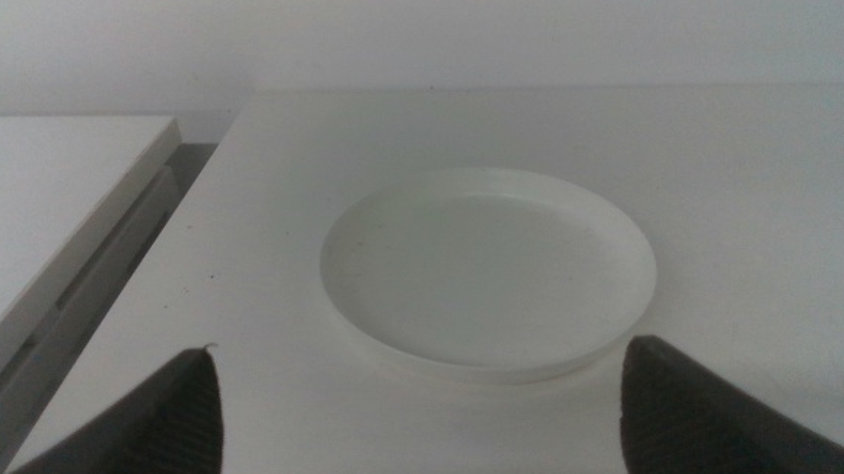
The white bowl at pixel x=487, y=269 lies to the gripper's right.
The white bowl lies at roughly 39 centimeters from the camera.
